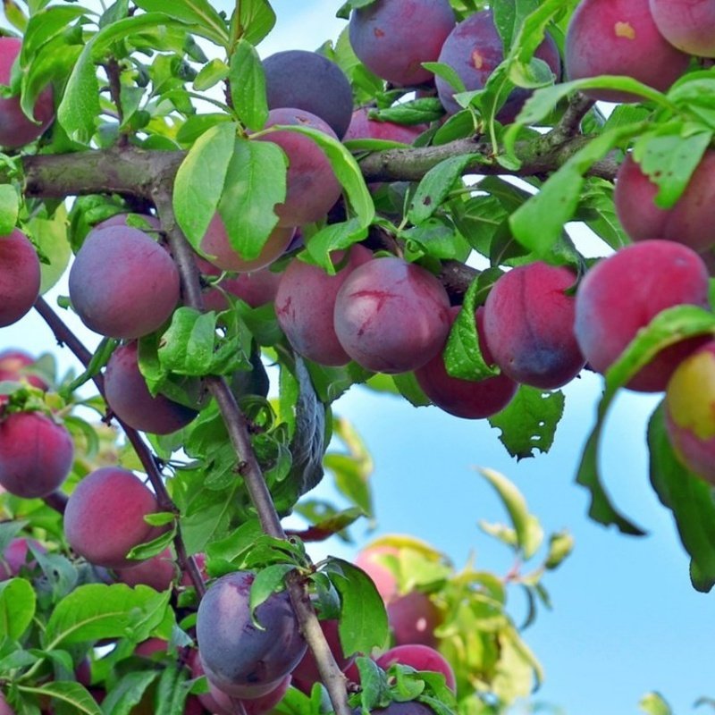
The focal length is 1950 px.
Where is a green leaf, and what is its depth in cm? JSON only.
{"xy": [560, 195], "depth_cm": 69.1}
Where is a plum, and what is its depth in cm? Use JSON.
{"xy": [637, 305], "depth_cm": 67.4}
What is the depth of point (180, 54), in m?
0.980
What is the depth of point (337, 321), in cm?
87.9
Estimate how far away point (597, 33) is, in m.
0.782
